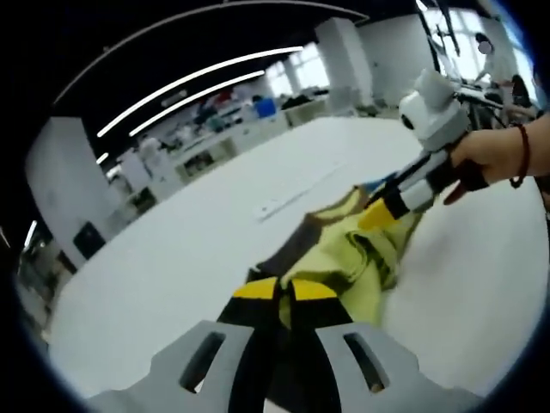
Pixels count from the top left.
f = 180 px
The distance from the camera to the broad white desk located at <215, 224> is 42.8 cm.
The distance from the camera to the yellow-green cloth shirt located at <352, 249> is 17.9 cm.
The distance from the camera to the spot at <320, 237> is 27.7 cm.
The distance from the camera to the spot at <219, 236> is 38.2 cm.
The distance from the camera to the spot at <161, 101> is 420.2 cm.
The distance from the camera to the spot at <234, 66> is 473.5 cm.
